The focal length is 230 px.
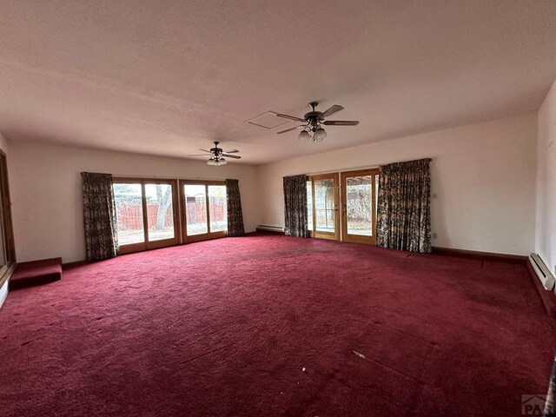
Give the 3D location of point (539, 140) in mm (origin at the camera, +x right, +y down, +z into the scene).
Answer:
(4194, -1096, 3758)

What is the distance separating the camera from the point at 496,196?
169 inches

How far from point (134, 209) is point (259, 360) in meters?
5.69

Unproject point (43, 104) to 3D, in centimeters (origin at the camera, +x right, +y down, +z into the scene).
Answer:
(-296, -131, 296)

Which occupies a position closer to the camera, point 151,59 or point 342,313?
point 151,59

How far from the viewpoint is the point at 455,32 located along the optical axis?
6.28 ft

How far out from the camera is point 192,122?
380 centimetres

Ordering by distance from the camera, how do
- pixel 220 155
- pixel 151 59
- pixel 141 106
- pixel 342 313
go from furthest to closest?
pixel 220 155
pixel 141 106
pixel 342 313
pixel 151 59

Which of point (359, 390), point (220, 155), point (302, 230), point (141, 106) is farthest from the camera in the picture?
point (302, 230)

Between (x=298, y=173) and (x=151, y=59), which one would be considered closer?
(x=151, y=59)

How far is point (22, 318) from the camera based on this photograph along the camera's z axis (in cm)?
275

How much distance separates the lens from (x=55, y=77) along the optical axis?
2.37 meters

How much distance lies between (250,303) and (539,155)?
198 inches

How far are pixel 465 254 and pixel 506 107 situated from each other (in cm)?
269

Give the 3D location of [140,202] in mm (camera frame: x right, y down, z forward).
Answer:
(-3665, -150, 6227)

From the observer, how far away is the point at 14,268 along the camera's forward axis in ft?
13.8

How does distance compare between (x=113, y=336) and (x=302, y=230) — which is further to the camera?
(x=302, y=230)

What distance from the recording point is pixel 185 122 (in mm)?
3836

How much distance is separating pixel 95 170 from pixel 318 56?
5774 mm

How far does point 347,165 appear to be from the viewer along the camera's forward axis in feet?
20.8

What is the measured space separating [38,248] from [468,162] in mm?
8844

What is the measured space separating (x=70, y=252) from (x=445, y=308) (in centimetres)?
698

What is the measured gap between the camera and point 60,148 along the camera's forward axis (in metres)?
5.07
